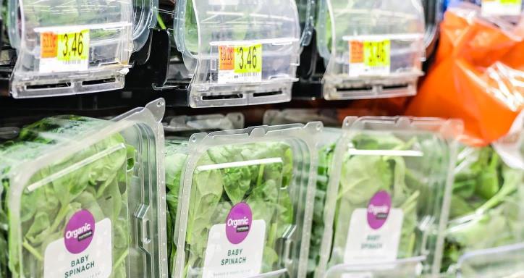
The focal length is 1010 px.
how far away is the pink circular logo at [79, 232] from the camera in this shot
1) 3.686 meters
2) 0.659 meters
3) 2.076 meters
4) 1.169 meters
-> 4
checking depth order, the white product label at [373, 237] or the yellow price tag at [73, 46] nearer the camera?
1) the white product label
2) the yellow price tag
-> 2
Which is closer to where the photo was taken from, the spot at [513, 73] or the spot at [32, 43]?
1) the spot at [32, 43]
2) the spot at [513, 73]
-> 1
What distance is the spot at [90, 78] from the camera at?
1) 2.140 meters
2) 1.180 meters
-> 2
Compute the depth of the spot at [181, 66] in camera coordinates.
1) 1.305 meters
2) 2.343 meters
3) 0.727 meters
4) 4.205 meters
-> 1
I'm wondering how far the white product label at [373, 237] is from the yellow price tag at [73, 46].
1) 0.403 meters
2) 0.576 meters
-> 2
